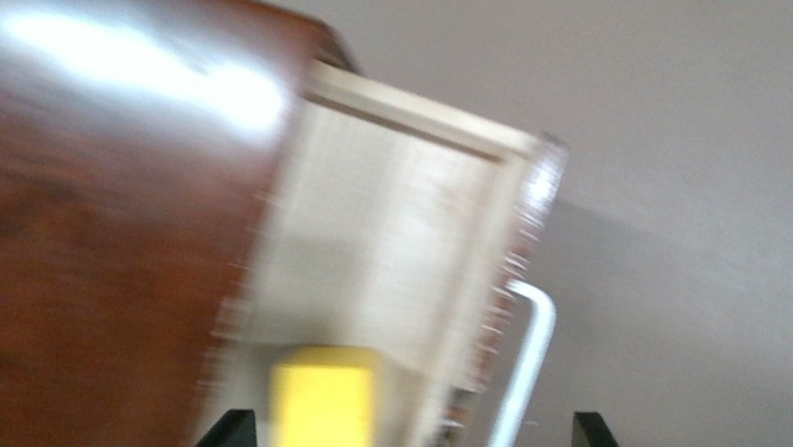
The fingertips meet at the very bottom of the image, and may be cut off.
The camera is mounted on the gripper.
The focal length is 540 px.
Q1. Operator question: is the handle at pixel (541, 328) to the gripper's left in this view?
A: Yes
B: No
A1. B

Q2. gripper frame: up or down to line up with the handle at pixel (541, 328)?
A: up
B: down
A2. B

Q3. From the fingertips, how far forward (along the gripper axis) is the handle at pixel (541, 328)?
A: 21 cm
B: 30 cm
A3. B

